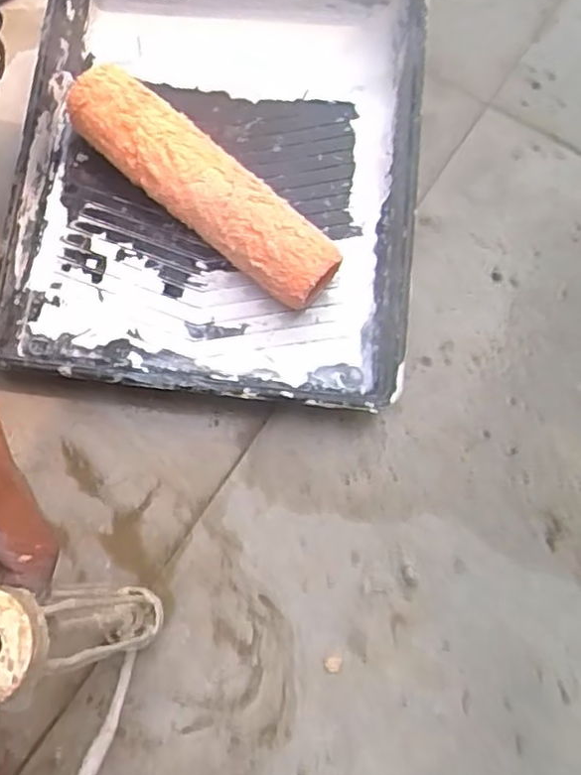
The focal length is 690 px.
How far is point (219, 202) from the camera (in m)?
0.469
